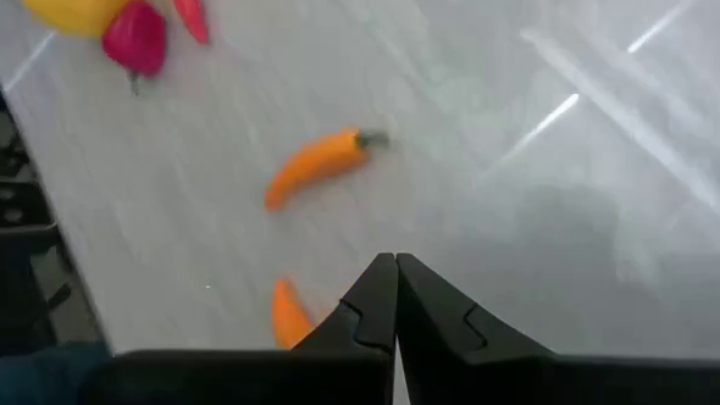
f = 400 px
The nearer to the camera, of the point at 159,140 and the point at 409,288, is the point at 409,288.
The camera sees the point at 355,37 at a depth of 17 cm.
The distance from the camera to the point at 38,170 is 27 cm.
Measured in 3D, the distance from the point at 293,226 to the point at 159,140 is 10 cm.
